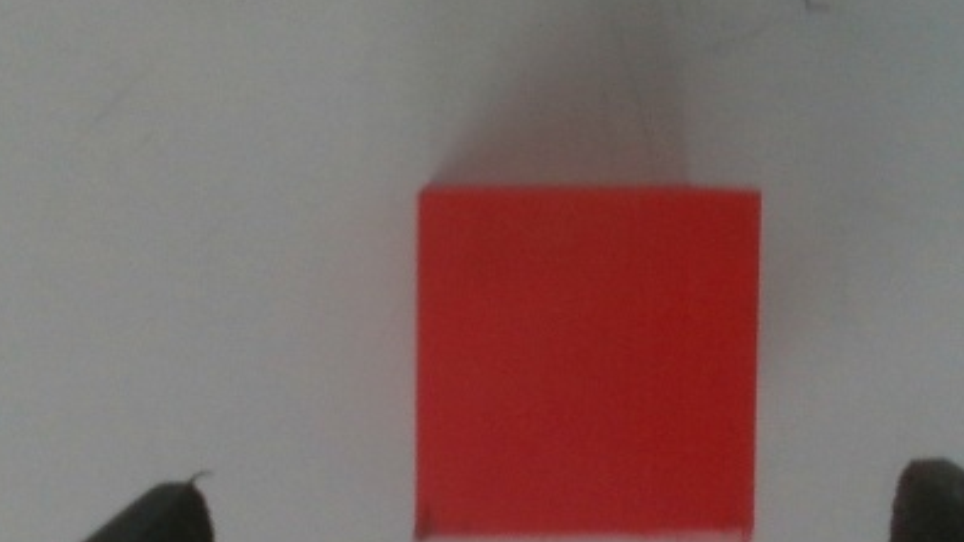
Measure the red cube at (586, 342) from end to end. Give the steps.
Physical size ≈ 4.9 cm
Edge pixels: (585, 537), (588, 183)
Apparent size = √((588 - 585)² + (537 - 183)²) = 354 px
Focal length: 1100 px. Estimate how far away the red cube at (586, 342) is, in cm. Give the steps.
Distance = focal length × physical size / apparent size = 1100 × 4.9 / 354 = 15.2 cm
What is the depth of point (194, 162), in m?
0.19
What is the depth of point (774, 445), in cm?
20.1
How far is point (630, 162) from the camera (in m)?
0.19
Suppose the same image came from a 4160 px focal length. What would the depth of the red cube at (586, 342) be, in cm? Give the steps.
Distance = focal length × physical size / apparent size = 4160 × 4.9 / 354 = 57.6 cm
